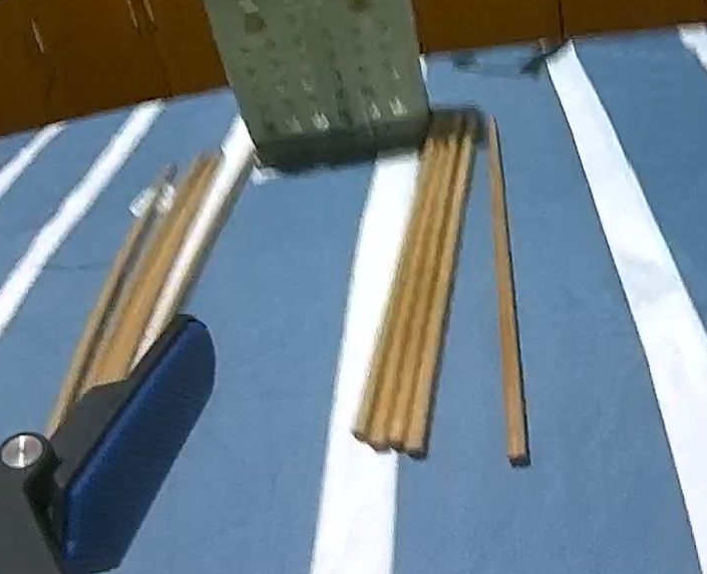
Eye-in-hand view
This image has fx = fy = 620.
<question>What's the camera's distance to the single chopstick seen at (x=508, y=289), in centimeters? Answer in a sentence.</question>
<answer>From where the picture was taken, the single chopstick seen at (x=508, y=289) is about 29.0 cm away.</answer>
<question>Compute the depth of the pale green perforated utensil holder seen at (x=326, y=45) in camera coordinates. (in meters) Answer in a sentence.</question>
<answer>Relative to the camera, the pale green perforated utensil holder seen at (x=326, y=45) sits at a depth of 0.374 m.</answer>
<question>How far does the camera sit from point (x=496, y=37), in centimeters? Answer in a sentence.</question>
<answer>Point (x=496, y=37) is at a depth of 150.5 cm.</answer>
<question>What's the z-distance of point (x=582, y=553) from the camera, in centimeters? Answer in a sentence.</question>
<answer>Point (x=582, y=553) is at a depth of 19.0 cm.</answer>
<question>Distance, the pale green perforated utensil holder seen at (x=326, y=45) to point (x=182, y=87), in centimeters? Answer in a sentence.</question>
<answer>Point (x=182, y=87) lies at a distance from the pale green perforated utensil holder seen at (x=326, y=45) of about 150.3 cm.</answer>
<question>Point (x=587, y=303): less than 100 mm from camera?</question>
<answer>No.</answer>
